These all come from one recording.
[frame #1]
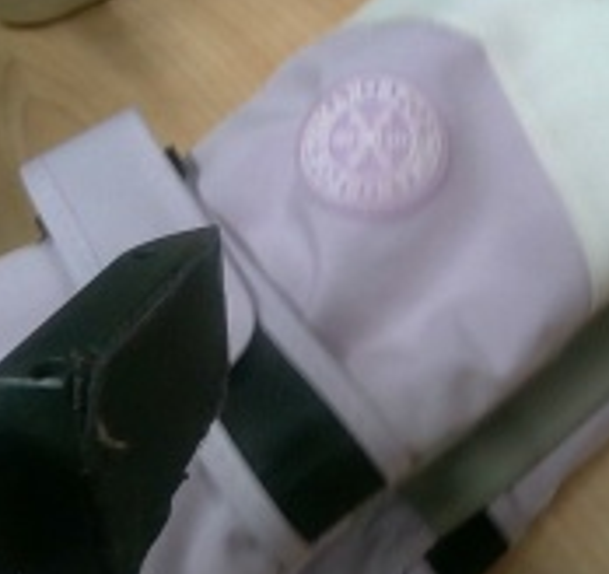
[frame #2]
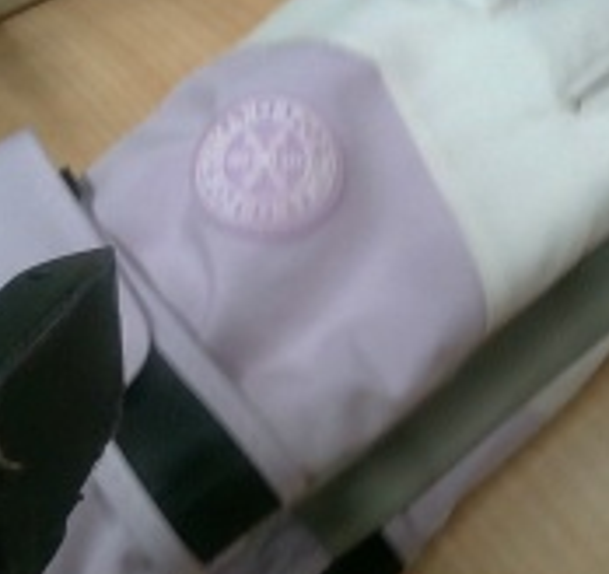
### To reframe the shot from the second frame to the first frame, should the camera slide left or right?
Left.

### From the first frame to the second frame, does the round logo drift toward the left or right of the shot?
Left.

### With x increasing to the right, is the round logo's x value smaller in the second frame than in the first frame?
Yes.

